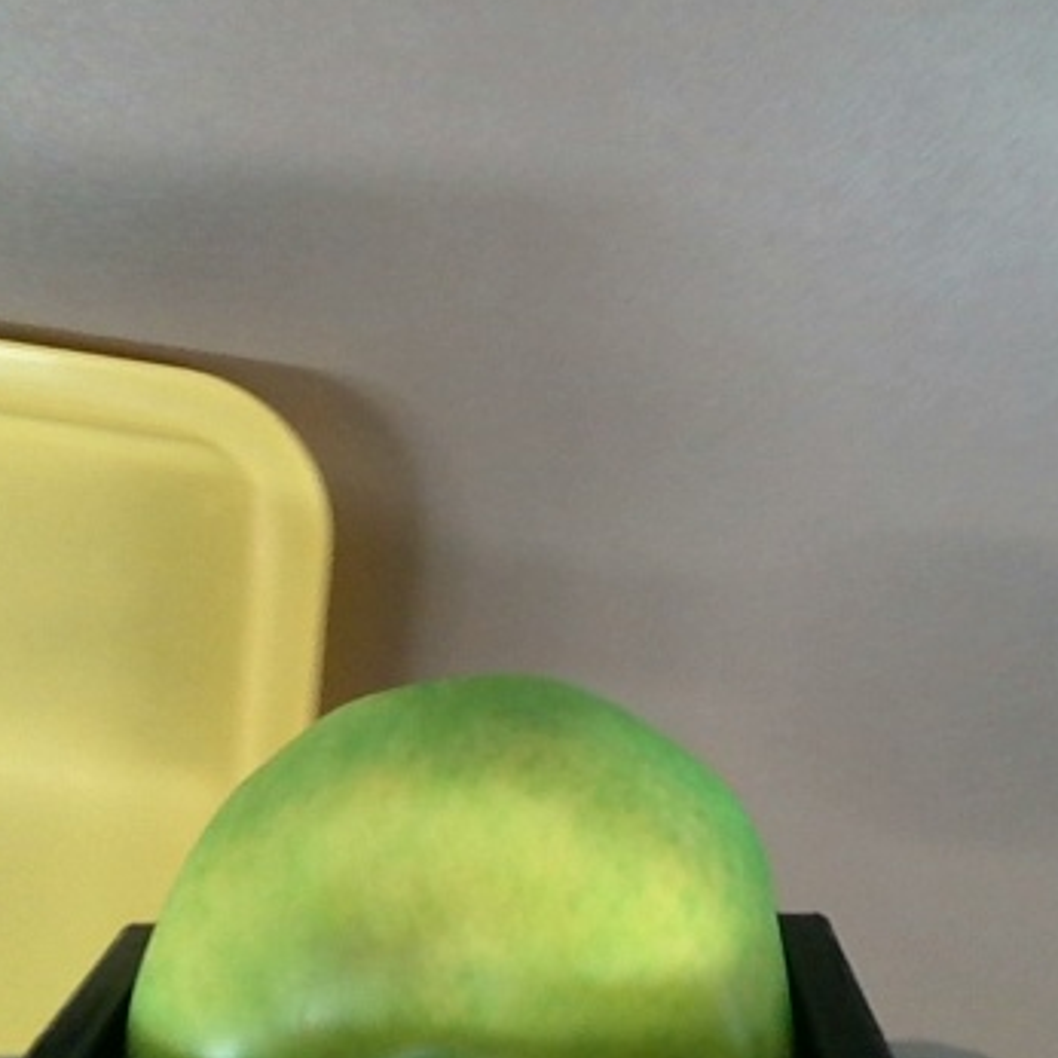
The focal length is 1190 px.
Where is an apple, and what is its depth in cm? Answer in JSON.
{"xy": [463, 1001], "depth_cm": 11.6}
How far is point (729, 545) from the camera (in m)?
0.295
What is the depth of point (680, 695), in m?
0.307
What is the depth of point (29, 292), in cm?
28.9
